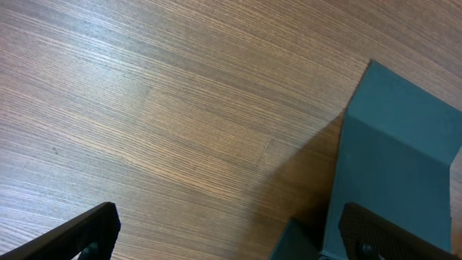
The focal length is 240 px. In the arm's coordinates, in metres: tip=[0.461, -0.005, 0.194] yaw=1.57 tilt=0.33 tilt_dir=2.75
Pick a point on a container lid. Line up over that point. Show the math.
Container lid: pixel (393, 166)
Going straight down, the gripper lands at: (209, 133)
Offset right in the picture: about 0.249 m
Offset up in the picture: about -0.046 m
Picture right, in the arm's axes = (cos(yaw), sin(yaw)) = (cos(1.57), sin(1.57)) = (0.001, 1.000)
Picture up, in the arm's axes = (-sin(yaw), cos(yaw)) = (-1.000, 0.001)
Move = offset right * picture right + offset up * picture up = 0.249 * (0.001, 1.000) + (-0.046) * (-1.000, 0.001) = (0.046, 0.249) m
Target = tip + move = (0.461, -0.005) + (0.046, 0.249) = (0.507, 0.244) m
Distance to move = sqrt(0.046^2 + 0.249^2) = 0.253 m
Already lined up (within 0.02 m)? 0.253 >= 0.02, so no
